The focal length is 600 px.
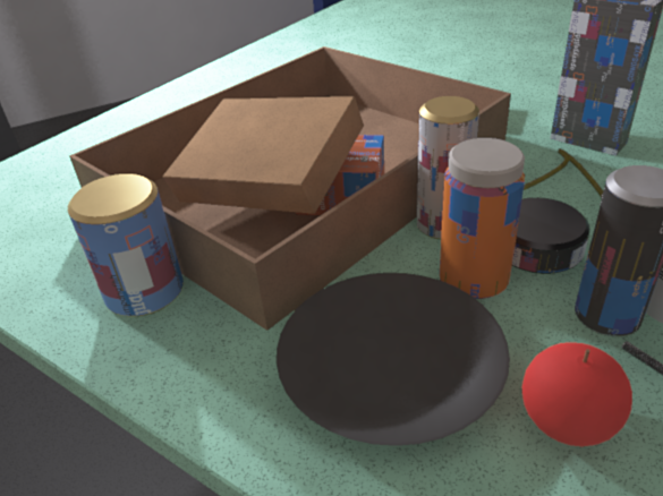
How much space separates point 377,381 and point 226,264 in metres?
0.16

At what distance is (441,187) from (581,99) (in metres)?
0.27

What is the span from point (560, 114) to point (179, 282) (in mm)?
496

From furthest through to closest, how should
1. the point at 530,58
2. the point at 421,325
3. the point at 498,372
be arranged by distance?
1. the point at 530,58
2. the point at 421,325
3. the point at 498,372

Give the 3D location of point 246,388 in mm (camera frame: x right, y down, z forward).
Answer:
(-67, 111, 468)

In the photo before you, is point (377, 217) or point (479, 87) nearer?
point (377, 217)

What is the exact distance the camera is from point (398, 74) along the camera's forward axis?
0.79 m

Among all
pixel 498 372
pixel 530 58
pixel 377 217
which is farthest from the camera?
pixel 530 58

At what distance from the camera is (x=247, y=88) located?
0.79m

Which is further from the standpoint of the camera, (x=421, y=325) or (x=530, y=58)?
(x=530, y=58)

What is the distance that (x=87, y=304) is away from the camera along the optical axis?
22.13 inches

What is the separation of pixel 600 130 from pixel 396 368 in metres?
0.43

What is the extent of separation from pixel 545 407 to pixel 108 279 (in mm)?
362

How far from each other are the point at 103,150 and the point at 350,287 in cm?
33.5

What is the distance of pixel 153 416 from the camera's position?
1.487ft

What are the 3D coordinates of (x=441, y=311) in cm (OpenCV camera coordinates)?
(9.3, 5.4, 50.6)

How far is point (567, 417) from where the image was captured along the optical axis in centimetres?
37.6

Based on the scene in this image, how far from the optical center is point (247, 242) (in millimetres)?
618

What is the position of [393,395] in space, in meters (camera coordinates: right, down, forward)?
(0.047, 0.111, 0.448)

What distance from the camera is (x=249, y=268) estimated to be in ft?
1.58

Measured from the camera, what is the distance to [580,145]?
2.410ft

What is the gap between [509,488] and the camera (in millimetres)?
387
